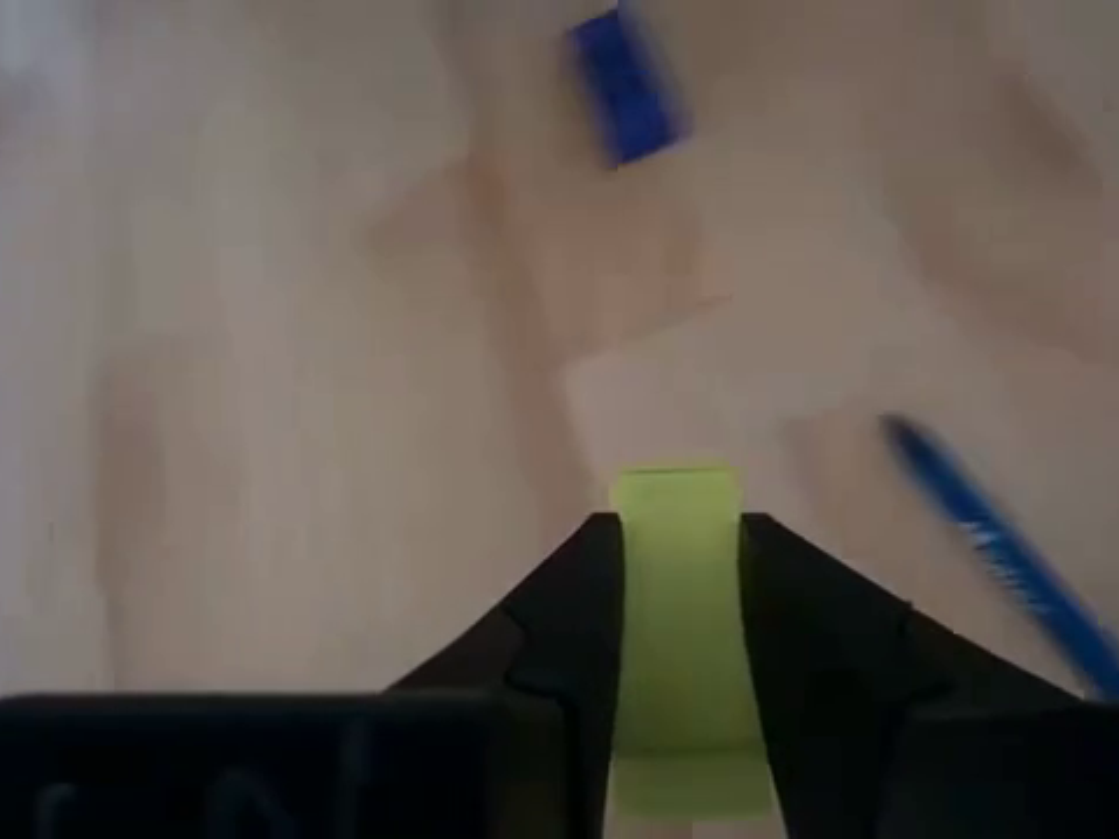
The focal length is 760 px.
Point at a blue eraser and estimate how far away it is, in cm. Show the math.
Position in the image: (635, 117)
Endpoints: (591, 97), (657, 72)
Apparent size = √((657 - 591)² + (97 - 72)²) = 71 px
Actual size ≈ 2.0 cm
Distance = focal length × actual size / apparent size = 760 × 2.0 / 71 = 21.4 cm
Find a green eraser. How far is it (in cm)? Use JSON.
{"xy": [693, 777], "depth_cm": 9.1}
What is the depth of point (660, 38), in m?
0.226
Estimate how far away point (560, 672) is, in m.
0.063
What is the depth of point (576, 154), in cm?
21.8
